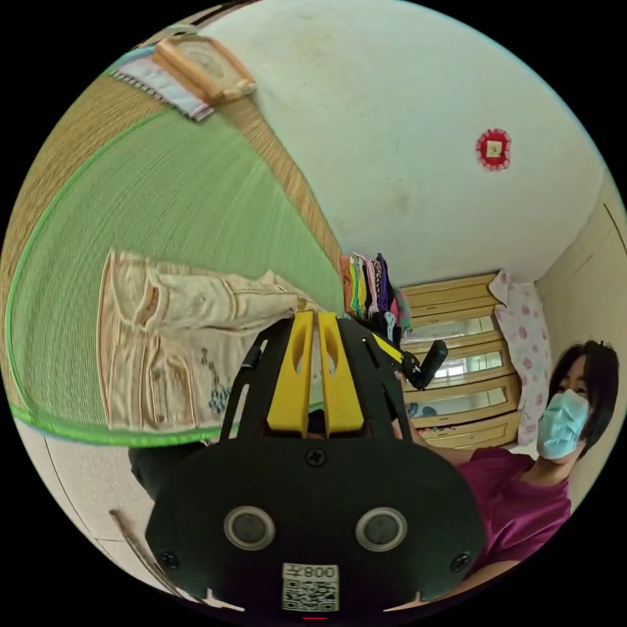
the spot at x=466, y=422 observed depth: 1761 millimeters
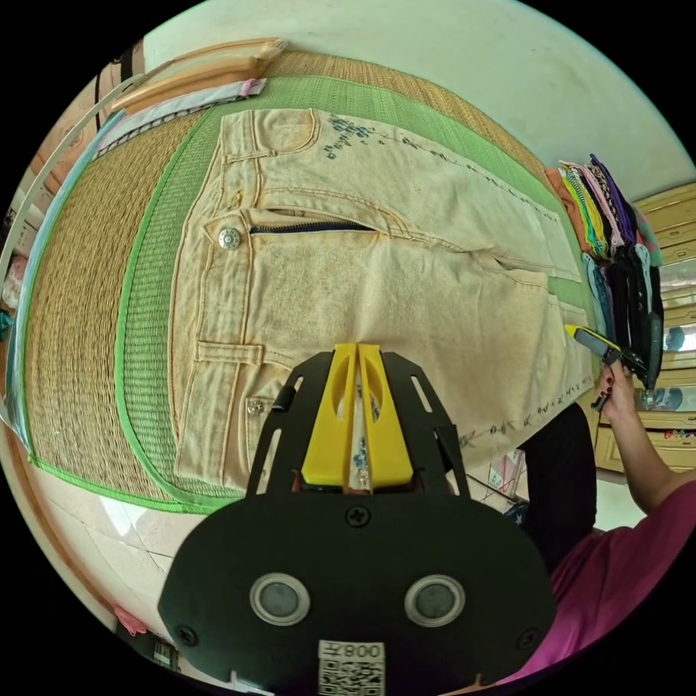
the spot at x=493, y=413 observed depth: 345 millimeters
